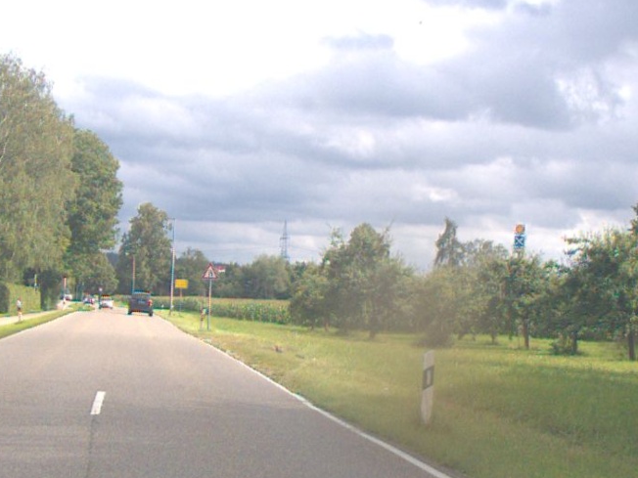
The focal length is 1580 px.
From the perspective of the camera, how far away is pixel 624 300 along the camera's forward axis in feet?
248

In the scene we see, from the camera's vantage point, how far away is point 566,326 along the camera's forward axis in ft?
249

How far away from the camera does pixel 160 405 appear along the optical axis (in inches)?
801

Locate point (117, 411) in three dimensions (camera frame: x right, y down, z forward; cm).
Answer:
(-247, 201, 1928)

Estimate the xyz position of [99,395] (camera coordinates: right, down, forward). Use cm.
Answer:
(-304, 206, 2170)

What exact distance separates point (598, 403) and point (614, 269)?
55.3 m

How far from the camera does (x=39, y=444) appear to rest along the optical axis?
604 inches

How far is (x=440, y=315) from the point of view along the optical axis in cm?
7405

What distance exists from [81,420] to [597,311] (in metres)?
59.6

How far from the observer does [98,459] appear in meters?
14.0

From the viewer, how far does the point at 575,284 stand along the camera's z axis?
77.7 meters

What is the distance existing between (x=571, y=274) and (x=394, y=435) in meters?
60.7

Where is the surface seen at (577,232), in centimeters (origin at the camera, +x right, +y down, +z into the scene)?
(1258, -30, 7787)

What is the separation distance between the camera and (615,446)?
18366mm

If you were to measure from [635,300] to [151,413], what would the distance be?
58.3 meters

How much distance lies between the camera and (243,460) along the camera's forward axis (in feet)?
46.7
